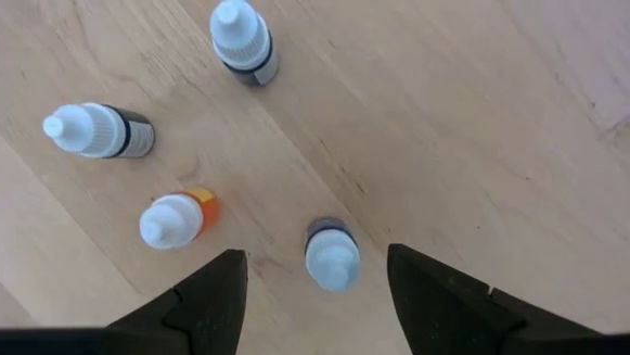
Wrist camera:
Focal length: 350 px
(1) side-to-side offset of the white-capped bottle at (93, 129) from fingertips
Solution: 6.8 centimetres to the left.
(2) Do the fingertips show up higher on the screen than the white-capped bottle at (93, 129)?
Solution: No.
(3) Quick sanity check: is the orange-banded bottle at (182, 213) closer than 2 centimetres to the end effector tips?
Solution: No.
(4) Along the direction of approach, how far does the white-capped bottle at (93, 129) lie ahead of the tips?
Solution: 1.0 centimetres.
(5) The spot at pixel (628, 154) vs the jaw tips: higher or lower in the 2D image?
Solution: Higher.
